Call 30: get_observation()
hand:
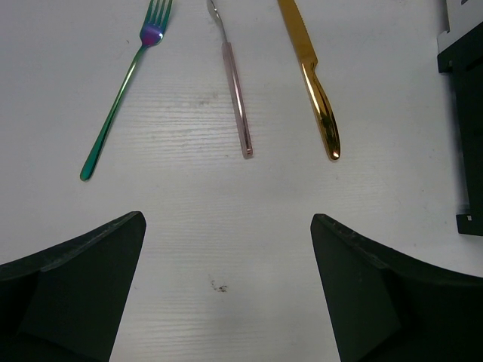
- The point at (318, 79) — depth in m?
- around 0.300 m
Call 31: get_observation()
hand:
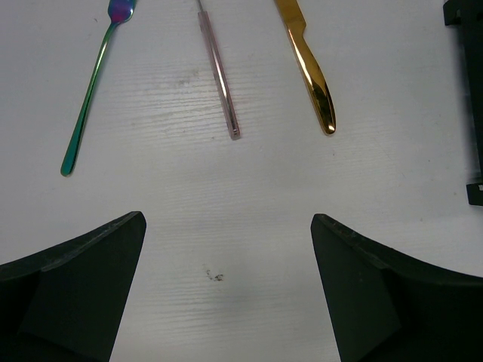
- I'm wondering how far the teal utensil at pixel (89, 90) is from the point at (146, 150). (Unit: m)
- around 0.079 m
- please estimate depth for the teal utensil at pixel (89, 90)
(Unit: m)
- around 0.274 m
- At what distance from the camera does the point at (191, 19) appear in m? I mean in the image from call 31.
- around 0.273 m
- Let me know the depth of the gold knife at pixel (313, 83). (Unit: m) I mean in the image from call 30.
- around 0.298 m
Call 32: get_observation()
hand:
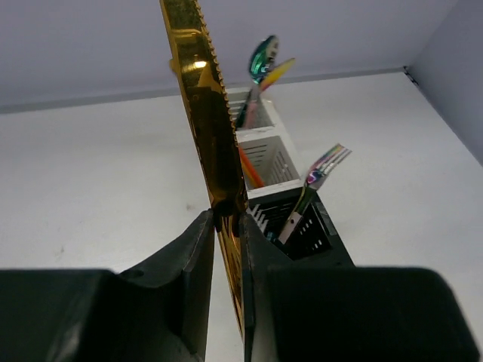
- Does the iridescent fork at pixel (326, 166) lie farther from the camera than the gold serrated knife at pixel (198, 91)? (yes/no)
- yes
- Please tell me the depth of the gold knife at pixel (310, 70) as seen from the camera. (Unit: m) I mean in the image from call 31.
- around 0.268 m
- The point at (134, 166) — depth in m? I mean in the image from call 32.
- around 0.506 m
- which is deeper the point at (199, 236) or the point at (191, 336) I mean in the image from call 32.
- the point at (199, 236)
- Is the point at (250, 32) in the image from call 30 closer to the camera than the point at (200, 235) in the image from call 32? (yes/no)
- no
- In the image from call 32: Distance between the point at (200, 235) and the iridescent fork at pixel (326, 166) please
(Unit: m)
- around 0.263 m
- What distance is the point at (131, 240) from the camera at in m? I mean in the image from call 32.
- around 0.439 m
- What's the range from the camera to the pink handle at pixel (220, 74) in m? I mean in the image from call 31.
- around 0.270 m
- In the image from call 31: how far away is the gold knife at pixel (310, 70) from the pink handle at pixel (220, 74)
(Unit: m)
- around 0.082 m
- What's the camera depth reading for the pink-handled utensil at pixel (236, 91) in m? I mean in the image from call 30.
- around 0.296 m
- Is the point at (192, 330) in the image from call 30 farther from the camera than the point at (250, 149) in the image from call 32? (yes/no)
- no
